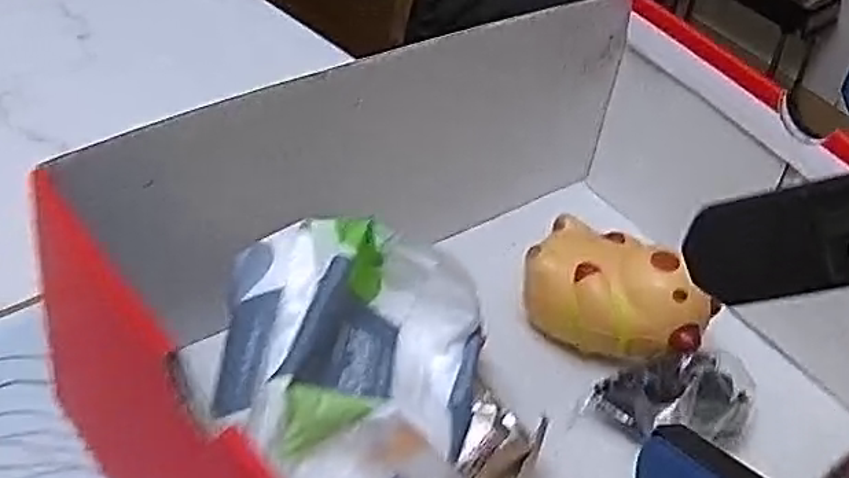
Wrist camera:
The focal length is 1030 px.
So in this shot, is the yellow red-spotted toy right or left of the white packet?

right

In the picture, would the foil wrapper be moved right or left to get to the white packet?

left

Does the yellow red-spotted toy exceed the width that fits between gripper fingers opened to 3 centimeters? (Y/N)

Y

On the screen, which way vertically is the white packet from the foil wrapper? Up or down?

up

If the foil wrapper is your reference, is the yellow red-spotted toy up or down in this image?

up

